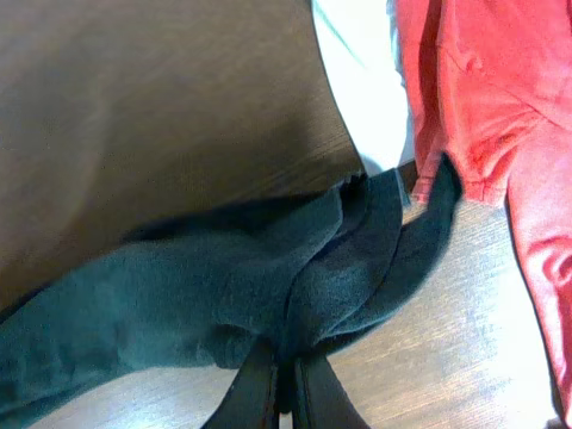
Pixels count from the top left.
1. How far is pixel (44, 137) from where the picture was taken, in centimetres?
45.0
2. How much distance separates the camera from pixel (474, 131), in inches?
12.7
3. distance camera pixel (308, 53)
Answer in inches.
14.4
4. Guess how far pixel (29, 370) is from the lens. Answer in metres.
0.426
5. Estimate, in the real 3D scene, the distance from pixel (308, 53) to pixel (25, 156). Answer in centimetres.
35.7
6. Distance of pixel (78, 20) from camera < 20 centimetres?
no
